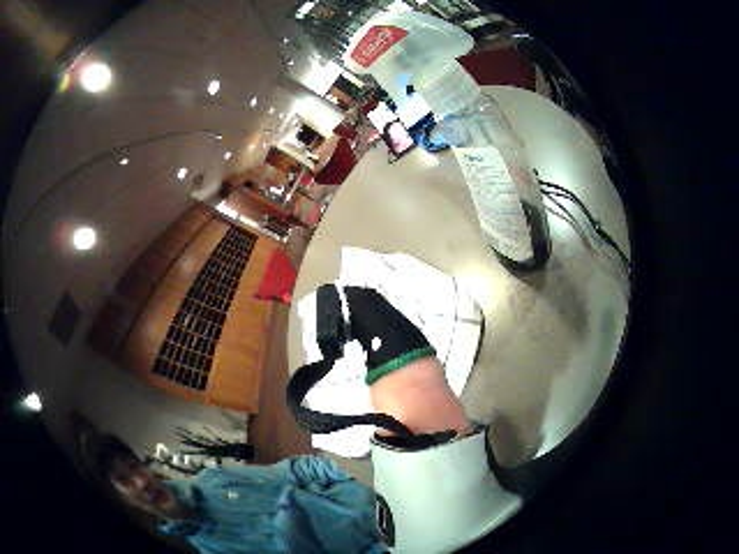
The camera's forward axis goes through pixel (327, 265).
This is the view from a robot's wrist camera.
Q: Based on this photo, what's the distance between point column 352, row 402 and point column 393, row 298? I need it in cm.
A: ~18.3 centimeters
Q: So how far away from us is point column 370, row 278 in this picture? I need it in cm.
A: ~29.7 centimeters
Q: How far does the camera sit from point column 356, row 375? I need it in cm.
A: ~26.1 centimeters
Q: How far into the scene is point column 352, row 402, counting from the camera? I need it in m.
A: ~0.242 meters
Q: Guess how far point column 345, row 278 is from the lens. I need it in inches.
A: ~13.9 inches
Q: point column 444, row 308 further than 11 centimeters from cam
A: yep
